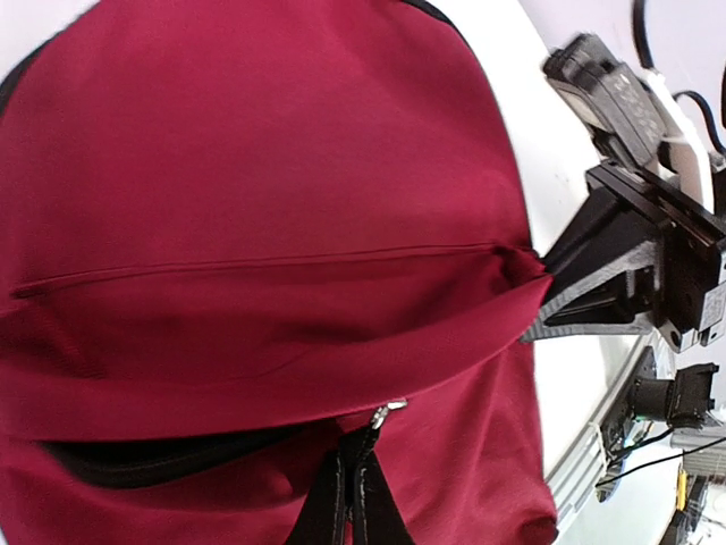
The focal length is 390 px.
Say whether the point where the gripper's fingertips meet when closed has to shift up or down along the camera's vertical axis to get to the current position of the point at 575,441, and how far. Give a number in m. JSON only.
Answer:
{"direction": "down", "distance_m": 0.164}

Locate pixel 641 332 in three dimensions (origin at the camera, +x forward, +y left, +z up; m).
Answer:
(0.160, -0.149, -0.035)

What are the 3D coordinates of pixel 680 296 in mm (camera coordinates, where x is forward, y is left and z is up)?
(137, -155, -15)

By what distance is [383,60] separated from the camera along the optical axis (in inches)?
7.63

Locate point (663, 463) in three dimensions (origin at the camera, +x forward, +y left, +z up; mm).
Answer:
(532, -625, -400)

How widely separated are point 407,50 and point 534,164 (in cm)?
27.9

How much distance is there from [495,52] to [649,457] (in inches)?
27.93

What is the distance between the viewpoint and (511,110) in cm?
40.2

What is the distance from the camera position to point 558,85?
0.130 metres

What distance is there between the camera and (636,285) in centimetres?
15.4

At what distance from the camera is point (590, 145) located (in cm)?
49.2

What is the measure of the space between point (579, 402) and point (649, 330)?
0.300m

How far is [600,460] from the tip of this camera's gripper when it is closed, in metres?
0.498

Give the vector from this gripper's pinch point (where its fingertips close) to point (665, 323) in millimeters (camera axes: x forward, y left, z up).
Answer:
(53, -154, 23)

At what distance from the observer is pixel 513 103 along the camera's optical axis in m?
0.408

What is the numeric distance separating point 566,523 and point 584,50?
1.640ft

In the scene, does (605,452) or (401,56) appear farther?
(605,452)

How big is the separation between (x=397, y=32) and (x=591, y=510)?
588 mm

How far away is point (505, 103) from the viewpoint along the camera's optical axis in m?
0.400

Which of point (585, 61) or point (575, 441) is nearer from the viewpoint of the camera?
point (585, 61)

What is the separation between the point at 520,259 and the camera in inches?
6.99

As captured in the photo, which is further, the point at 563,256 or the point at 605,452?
the point at 605,452

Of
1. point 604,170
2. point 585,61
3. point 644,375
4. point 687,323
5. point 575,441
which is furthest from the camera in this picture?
point 644,375

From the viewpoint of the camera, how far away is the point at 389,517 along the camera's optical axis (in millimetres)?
62

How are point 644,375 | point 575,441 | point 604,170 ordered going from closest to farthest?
point 604,170
point 575,441
point 644,375

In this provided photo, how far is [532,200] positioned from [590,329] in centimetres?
26.0
